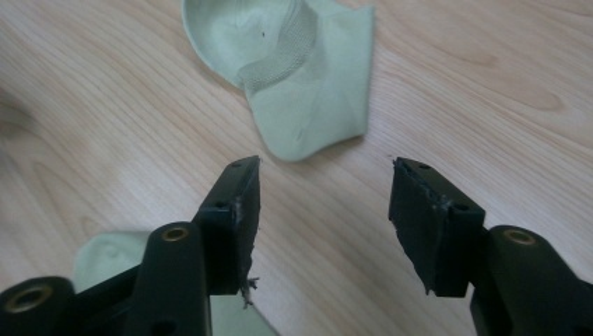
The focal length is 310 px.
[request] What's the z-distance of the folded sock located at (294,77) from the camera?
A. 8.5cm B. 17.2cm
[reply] B. 17.2cm
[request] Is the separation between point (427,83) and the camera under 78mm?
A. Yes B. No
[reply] B. No
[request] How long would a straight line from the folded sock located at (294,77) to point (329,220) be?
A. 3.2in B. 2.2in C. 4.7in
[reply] A. 3.2in
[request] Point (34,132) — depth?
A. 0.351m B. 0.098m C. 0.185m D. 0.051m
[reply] C. 0.185m
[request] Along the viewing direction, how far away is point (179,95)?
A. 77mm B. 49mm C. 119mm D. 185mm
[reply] D. 185mm
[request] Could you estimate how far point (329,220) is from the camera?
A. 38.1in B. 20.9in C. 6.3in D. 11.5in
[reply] C. 6.3in
